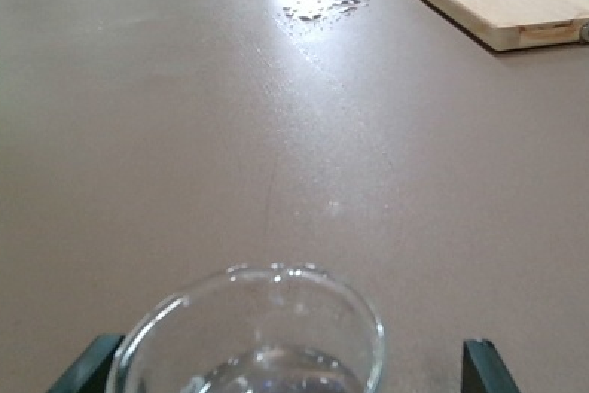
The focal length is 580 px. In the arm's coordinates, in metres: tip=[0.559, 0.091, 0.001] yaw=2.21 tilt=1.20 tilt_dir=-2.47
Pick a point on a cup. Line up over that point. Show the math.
Cup: at (249, 392)
Where the gripper would land: (301, 356)
Offset right in the picture ≈ -0.014 m
Offset up in the picture ≈ -0.011 m
Picture right, in the arm's axes = (cos(yaw), sin(yaw)) = (cos(2.21), sin(2.21)) = (-0.597, 0.803)
Picture up, in the arm's axes = (-sin(yaw), cos(yaw)) = (-0.803, -0.597)
Move = offset right · picture right + offset up · picture up = -0.014 · (-0.597, 0.803) + (-0.011) · (-0.803, -0.597) = (0.017, -0.005) m
Target = tip + move = (0.559, 0.091) + (0.017, -0.005) = (0.576, 0.086) m
Length of the move = √(0.017² + (-0.005)²) = 0.018 m
Lined up to begin with (within 0.02 m)? 0.018 < 0.02, so yes
